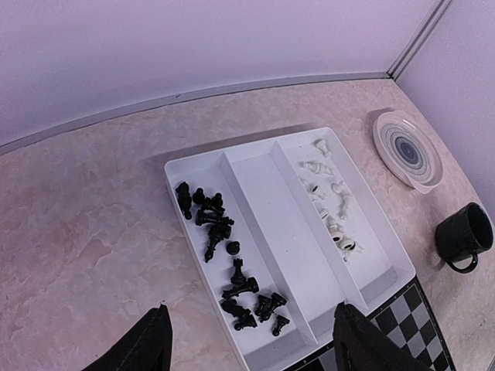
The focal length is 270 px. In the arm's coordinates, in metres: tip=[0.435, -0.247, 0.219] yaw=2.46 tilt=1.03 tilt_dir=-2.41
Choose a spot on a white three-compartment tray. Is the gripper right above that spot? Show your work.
White three-compartment tray: pixel (291, 254)
Spot straight below the gripper: (204, 331)
Offset right in the image ≈ 0.104 m
Offset up in the image ≈ 0.096 m
Image right, in the arm's axes = (cos(yaw), sin(yaw)) = (cos(2.46), sin(2.46)) = (-0.777, 0.630)
Image up, in the arm's axes = (-sin(yaw), cos(yaw)) = (-0.630, -0.777)
Move = offset right · image right + offset up · image up = 0.104 · (-0.777, 0.630) + 0.096 · (-0.630, -0.777) = (-0.141, -0.009) m
Goal = tip + move = (0.435, -0.247) + (-0.141, -0.009) = (0.294, -0.256) m
Distance to move = √((-0.141)² + (-0.009)²) = 0.141 m
Lined up (within 0.02 m)? 0.141 ≥ 0.02, so no
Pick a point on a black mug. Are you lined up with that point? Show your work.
Black mug: pixel (465, 235)
Spot straight below the gripper: (204, 331)
Offset right in the image ≈ 0.394 m
Offset up in the image ≈ 0.100 m
Image right, in the arm's axes = (cos(yaw), sin(yaw)) = (cos(2.46), sin(2.46)) = (-0.777, 0.630)
Image up, in the arm's axes = (-sin(yaw), cos(yaw)) = (-0.630, -0.777)
Move = offset right · image right + offset up · image up = 0.394 · (-0.777, 0.630) + 0.100 · (-0.630, -0.777) = (-0.369, 0.171) m
Goal = tip + move = (0.435, -0.247) + (-0.369, 0.171) = (0.066, -0.076) m
Distance to move = √((-0.369)² + 0.171²) = 0.407 m
Lined up (within 0.02 m)? 0.407 ≥ 0.02, so no
